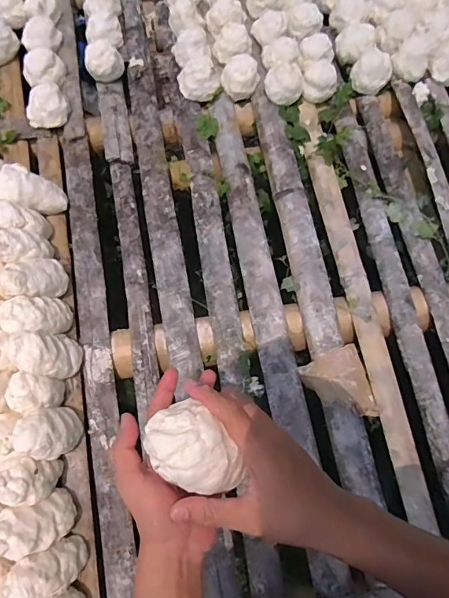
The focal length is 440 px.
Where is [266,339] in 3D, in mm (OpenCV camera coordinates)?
(66, 66, 704)

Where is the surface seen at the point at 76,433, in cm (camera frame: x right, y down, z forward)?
(-21.3, 19.4, 61.2)

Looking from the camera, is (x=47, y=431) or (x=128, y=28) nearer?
(x=47, y=431)

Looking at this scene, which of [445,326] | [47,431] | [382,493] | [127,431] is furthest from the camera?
[445,326]

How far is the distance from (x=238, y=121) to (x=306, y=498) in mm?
737

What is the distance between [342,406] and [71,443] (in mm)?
399

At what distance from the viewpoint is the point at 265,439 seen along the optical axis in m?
0.364

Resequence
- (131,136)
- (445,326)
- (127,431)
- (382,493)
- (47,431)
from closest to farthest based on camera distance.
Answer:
(127,431) < (47,431) < (382,493) < (445,326) < (131,136)

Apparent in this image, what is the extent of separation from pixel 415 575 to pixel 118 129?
31.77 inches

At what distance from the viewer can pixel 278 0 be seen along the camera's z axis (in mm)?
901

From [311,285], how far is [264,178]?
0.238m

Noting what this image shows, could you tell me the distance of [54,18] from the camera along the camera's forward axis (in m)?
0.900

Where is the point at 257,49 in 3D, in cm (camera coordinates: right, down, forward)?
(6.2, -47.3, 89.0)

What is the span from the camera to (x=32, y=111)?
0.808 meters

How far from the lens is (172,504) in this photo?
0.356 m

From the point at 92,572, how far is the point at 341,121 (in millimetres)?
848

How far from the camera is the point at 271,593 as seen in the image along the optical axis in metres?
0.567

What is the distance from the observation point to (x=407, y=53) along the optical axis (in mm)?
867

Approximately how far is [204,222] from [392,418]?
439 mm

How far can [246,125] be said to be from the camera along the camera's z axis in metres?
0.889

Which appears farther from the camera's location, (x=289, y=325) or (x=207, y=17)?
(x=207, y=17)

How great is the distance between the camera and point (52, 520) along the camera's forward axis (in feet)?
1.786

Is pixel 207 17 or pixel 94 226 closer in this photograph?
pixel 94 226
